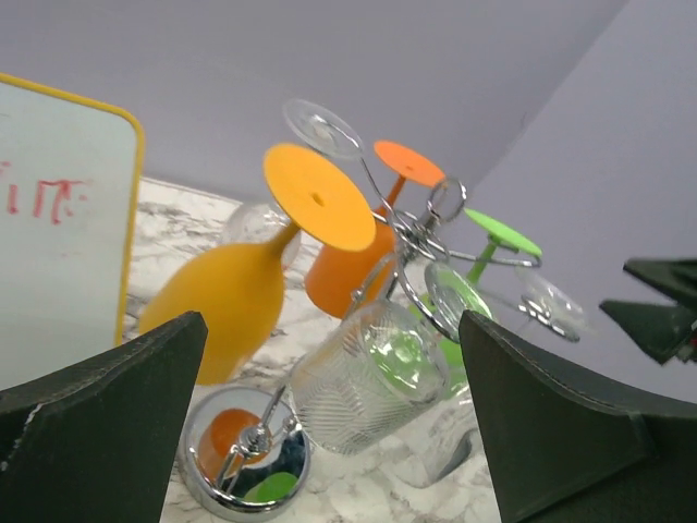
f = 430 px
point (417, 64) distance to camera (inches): 31.2
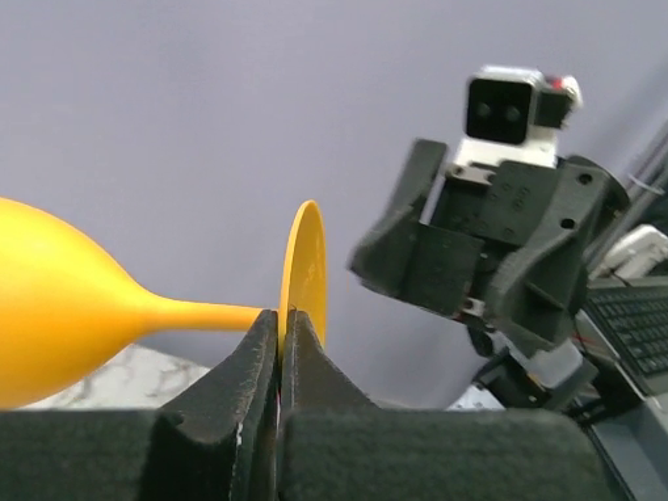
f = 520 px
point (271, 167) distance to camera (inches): 26.7
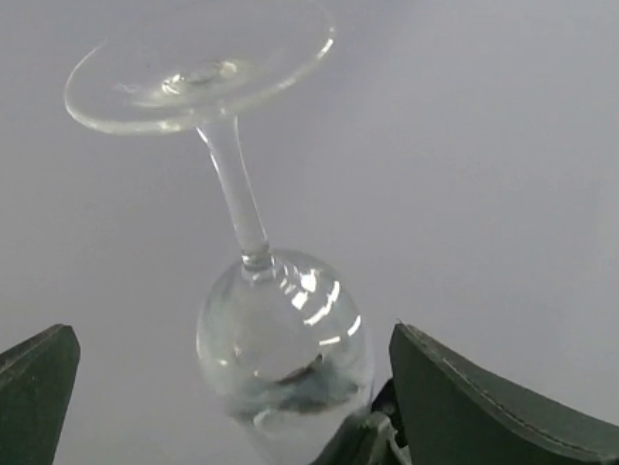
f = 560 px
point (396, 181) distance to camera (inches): 24.0
